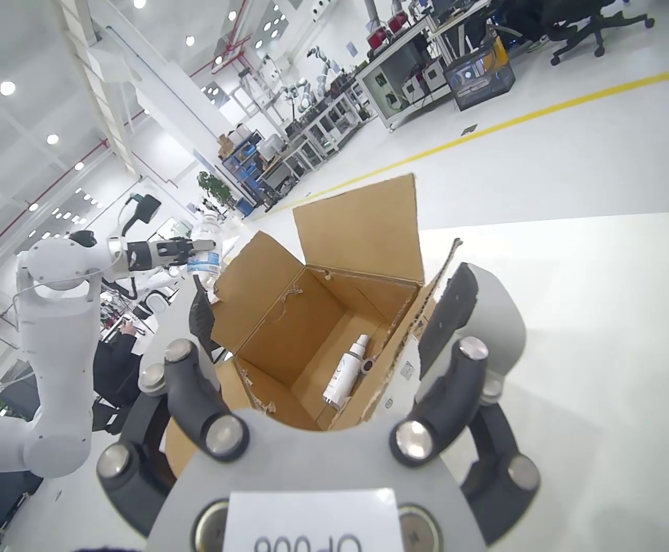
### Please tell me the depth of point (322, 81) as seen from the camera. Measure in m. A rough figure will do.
5.0 metres.

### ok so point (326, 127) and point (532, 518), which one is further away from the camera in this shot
Point (326, 127).

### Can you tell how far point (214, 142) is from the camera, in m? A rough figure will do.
5.5 metres.

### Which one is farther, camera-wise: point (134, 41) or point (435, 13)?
Point (134, 41).

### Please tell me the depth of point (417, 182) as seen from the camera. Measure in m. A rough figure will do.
2.1 metres.

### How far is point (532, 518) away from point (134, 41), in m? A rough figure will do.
7.4 metres.

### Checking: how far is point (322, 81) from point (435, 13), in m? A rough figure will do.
3.3 metres.

